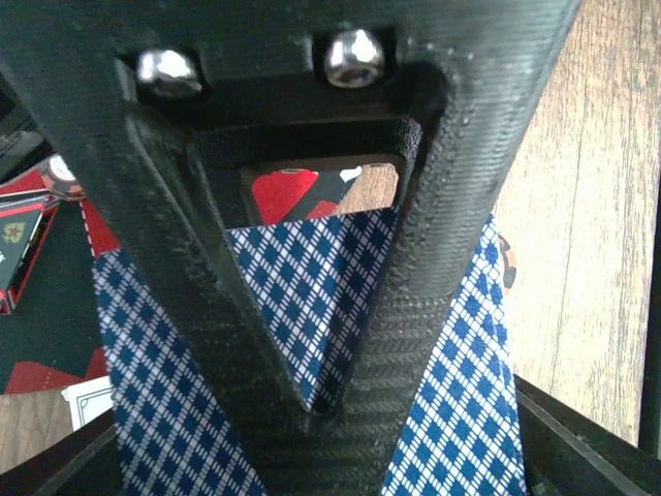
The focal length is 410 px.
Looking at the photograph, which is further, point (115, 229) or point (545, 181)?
point (545, 181)

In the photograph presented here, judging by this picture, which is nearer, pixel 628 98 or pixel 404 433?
pixel 404 433

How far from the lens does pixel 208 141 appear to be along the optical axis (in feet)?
0.287

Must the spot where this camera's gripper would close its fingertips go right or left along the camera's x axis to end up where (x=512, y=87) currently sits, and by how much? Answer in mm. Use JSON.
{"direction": "right", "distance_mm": 18}

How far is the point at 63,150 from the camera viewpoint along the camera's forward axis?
4.5cm

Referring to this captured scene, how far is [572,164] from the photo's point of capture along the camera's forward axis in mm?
213

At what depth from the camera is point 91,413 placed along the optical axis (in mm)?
194

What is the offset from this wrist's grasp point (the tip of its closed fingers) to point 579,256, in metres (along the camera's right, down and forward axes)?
(0.125, -0.032, 0.111)

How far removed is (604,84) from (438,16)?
0.235m

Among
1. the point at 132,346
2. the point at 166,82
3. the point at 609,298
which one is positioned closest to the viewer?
the point at 166,82

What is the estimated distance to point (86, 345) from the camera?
217 mm

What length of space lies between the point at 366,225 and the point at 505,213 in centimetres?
17.1

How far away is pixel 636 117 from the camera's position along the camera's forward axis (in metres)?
0.214

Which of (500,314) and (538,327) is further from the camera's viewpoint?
(538,327)

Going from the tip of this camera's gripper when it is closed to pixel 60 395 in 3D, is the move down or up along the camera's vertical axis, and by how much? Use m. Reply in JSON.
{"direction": "down", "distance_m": 0.043}

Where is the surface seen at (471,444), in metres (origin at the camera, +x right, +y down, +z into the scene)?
(0.022, 0.031, 0.063)

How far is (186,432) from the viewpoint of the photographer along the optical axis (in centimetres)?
6.4

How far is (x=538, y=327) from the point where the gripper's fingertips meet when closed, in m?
0.148

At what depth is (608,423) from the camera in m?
0.193

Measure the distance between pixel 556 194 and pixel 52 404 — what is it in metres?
0.292

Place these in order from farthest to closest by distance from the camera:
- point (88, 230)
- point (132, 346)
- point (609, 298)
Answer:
point (88, 230)
point (609, 298)
point (132, 346)

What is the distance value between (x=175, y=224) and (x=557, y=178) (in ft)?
0.709

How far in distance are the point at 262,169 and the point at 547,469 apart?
3.25 inches

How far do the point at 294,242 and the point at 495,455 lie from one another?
46 mm

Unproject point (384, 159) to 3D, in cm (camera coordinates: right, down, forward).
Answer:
(1.1, -2.1, 9.1)

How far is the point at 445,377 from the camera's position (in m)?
0.063

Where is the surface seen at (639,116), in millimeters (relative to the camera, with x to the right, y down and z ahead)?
(163, -72, 214)
